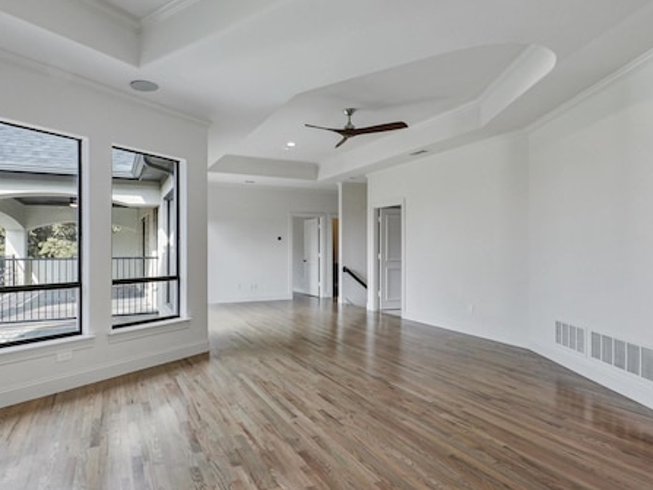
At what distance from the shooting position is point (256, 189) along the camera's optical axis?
9.82m

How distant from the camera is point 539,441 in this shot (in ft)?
9.45

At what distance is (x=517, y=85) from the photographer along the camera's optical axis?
14.3 feet

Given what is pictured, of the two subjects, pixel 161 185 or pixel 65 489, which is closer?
pixel 65 489

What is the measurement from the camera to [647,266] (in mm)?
3641

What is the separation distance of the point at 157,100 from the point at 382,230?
5.24m

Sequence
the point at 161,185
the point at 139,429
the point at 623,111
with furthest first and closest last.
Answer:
1. the point at 161,185
2. the point at 623,111
3. the point at 139,429

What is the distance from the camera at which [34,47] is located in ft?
9.50

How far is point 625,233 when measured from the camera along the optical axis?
3.88 m

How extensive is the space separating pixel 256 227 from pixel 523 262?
6.04 m

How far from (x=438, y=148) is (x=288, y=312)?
161 inches

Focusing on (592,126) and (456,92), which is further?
(456,92)

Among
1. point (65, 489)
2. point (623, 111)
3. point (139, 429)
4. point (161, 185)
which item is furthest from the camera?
point (161, 185)

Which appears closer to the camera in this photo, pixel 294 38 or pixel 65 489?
pixel 65 489

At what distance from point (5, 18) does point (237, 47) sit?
1546 mm

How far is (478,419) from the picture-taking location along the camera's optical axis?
3192 mm

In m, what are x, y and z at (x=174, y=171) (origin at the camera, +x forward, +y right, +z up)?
(4.65, -1.81, 0.86)

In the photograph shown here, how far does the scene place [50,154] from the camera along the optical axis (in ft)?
11.4

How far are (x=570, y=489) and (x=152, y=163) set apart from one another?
447cm

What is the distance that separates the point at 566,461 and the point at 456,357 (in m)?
2.37

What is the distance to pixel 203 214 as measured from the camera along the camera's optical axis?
487cm

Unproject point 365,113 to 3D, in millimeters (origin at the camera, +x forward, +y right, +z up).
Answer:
(5742, 502, 1809)

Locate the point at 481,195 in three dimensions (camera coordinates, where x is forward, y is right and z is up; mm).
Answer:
(6093, 2149, 702)
